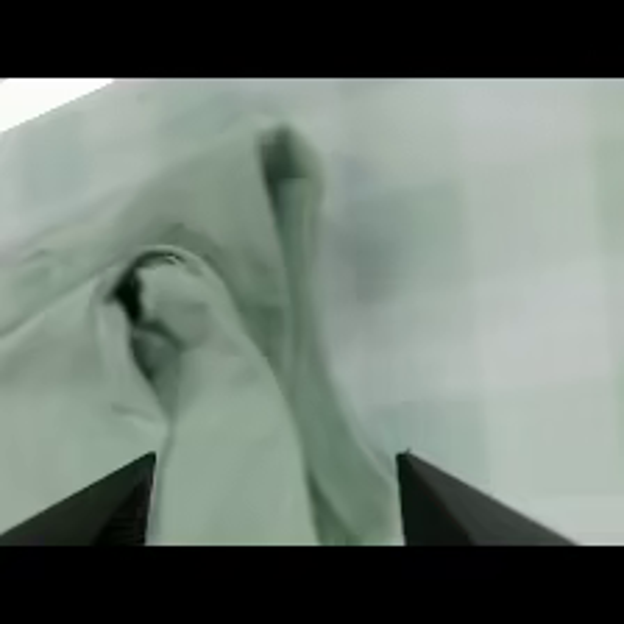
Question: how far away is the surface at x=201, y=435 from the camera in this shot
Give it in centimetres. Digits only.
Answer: 26.9

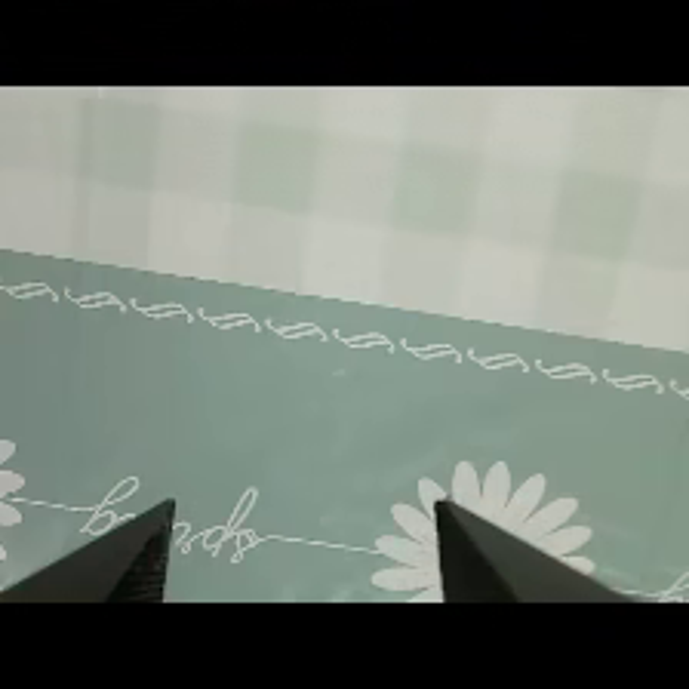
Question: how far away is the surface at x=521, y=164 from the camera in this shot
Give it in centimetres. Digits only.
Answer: 36.7

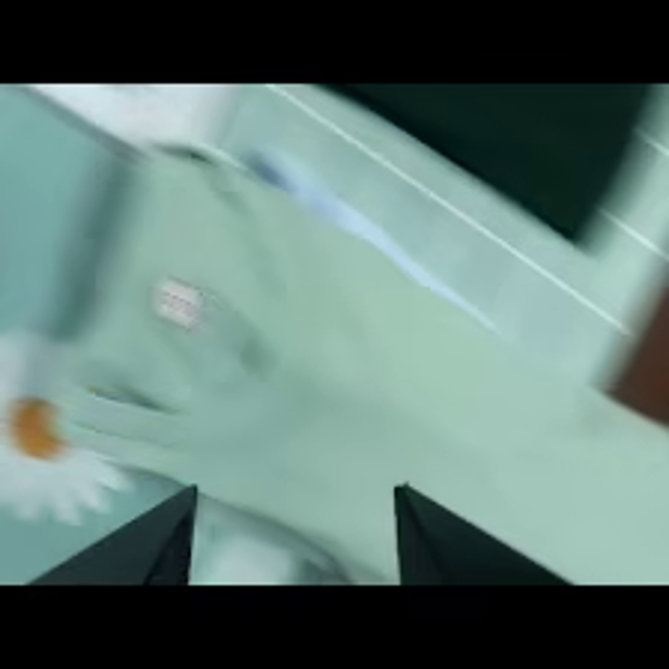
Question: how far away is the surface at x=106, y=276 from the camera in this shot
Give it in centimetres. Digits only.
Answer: 44.7

